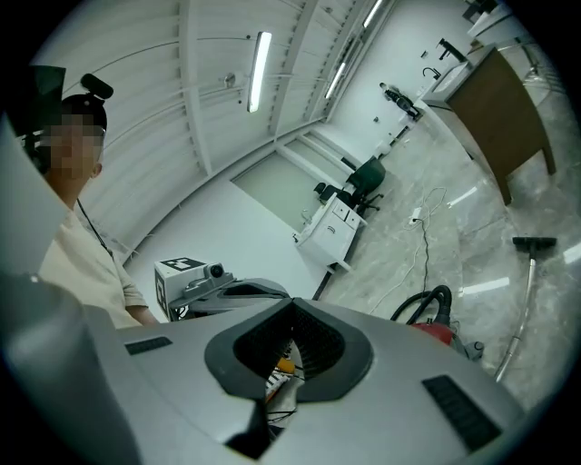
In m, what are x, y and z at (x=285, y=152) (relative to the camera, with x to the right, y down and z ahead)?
(-0.144, -1.993, 3.116)

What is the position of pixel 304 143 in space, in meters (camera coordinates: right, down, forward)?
(0.392, -2.631, 3.656)

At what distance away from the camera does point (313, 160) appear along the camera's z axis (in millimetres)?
3460

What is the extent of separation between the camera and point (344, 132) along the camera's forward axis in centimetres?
436.3

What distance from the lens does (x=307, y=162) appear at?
3.155 m

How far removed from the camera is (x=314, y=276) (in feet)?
6.913

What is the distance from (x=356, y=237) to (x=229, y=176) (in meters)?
2.645

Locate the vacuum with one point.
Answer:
[438,333]

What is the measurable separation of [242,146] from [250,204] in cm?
139.8

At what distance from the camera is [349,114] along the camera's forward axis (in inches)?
149.15

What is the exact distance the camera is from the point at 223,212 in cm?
214.8

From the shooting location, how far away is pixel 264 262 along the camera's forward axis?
2.008 metres

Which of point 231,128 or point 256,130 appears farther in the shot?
point 256,130

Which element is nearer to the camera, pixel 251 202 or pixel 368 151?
pixel 251 202

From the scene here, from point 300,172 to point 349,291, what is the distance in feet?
8.980

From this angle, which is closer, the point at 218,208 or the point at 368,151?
the point at 218,208

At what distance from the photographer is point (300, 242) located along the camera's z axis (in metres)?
2.058

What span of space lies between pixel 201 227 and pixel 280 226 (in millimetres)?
1279
